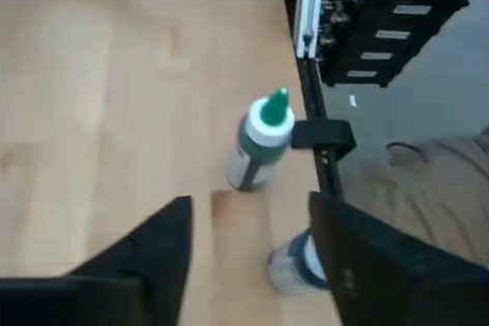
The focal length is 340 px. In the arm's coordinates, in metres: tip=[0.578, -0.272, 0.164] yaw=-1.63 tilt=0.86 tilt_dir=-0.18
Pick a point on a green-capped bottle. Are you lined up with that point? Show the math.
Green-capped bottle: pixel (259, 142)
Spot straight below the gripper: (206, 270)
Offset right in the image ≈ 0.022 m
Offset up in the image ≈ 0.056 m
Image right, in the arm's axes = (cos(yaw), sin(yaw)) = (cos(-1.63), sin(-1.63)) = (-0.059, -0.998)
Image up, in the arm's axes = (-sin(yaw), cos(yaw)) = (0.998, -0.059)
Move = offset right × image right + offset up × image up = 0.022 × (-0.059, -0.998) + 0.056 × (0.998, -0.059) = (0.055, -0.025) m
New position = tip + move = (0.578, -0.272) + (0.055, -0.025) = (0.633, -0.297) m
Distance to move = √(0.055² + (-0.025)²) = 0.060 m
Lined up (within 0.02 m)? 0.060 ≥ 0.02, so no
